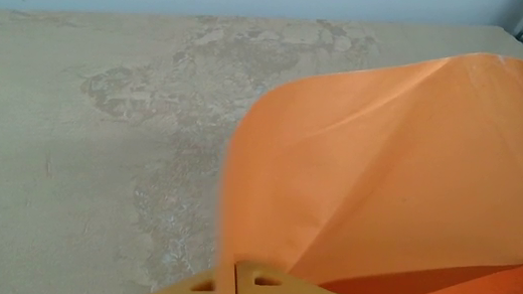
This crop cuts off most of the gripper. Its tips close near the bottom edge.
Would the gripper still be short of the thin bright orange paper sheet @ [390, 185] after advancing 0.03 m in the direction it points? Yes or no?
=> no
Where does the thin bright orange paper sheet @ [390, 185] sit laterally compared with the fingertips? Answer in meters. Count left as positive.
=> -0.039
